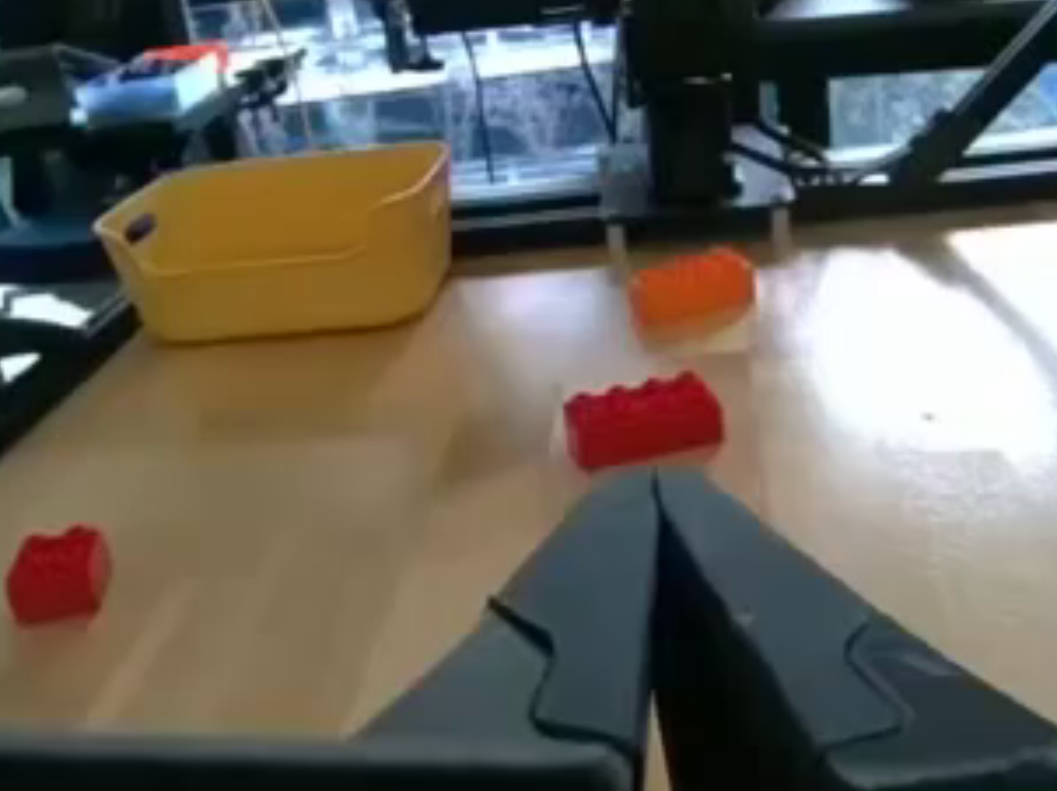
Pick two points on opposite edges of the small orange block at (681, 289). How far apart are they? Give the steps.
True size ≈ 7.2 cm
Opposite edges: (631, 301), (754, 273)
Size in pixels = sqrt((754 - 631)^2 + (301 - 273)^2) = 126 px
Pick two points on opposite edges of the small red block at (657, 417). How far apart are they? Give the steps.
True size ≈ 6.8 cm
Opposite edges: (569, 437), (720, 404)
Size in pixels = sqrt((720 - 569)^2 + (437 - 404)^2) = 155 px
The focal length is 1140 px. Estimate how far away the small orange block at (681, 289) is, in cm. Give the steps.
Depth = focal length * true size / size in pixels = 1140 * 7.2 / 126 = 65.1 cm
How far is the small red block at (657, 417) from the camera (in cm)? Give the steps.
Depth = focal length * true size / size in pixels = 1140 * 6.8 / 155 = 50.0 cm
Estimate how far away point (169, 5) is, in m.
2.84
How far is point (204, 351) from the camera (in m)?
0.69
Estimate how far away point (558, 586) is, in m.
0.08
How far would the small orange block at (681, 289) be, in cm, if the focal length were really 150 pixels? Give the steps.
Depth = focal length * true size / size in pixels = 150 * 7.2 / 126 = 8.6 cm
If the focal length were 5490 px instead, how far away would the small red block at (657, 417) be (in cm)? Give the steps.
Depth = focal length * true size / size in pixels = 5490 * 6.8 / 155 = 240.9 cm
